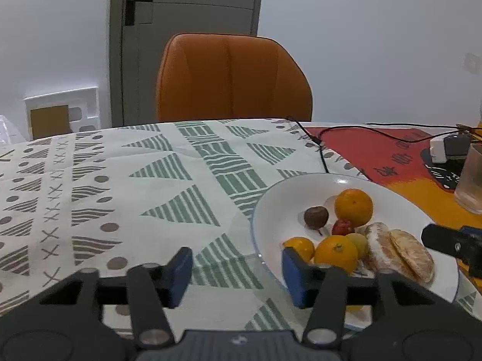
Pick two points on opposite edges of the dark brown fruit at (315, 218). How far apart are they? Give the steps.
True span ≈ 2.6 cm
Edges: (303, 218), (328, 218)
Span in the image = 328 − 303 = 25 px
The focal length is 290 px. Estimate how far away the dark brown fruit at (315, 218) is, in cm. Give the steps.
Distance from the camera = focal length × true span ÷ span in the image = 290 × 2.6 ÷ 25 = 30.2 cm
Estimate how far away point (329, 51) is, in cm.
109.5
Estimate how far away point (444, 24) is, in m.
0.578
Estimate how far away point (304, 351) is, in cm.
5.4
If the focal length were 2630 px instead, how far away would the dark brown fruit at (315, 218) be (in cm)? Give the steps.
Distance from the camera = focal length × true span ÷ span in the image = 2630 × 2.6 ÷ 25 = 273.5 cm
